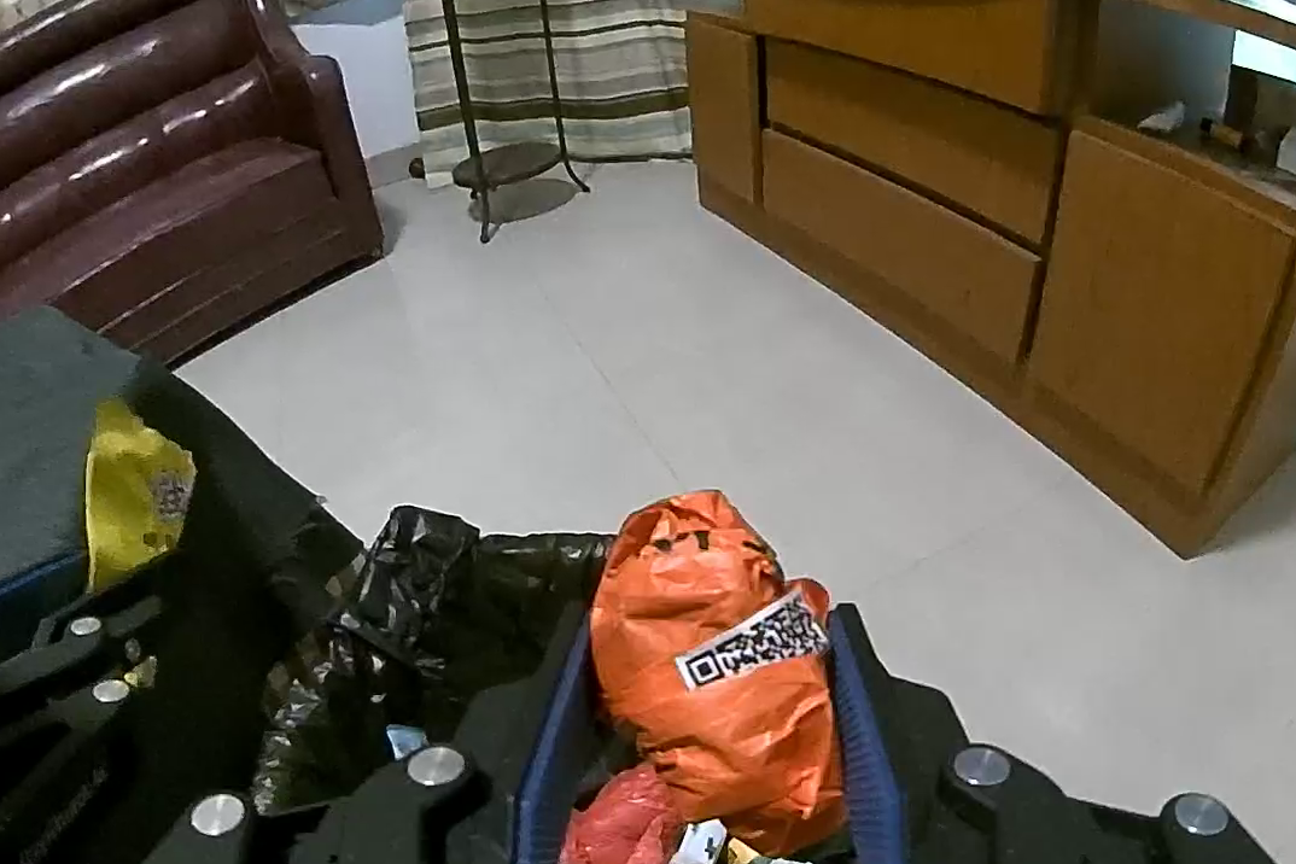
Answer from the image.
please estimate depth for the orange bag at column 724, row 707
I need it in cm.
9.8 cm
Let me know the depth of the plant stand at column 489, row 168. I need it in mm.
1700 mm
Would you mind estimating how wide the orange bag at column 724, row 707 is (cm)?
3.3 cm
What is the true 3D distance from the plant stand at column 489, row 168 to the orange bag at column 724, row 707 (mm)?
1848 mm
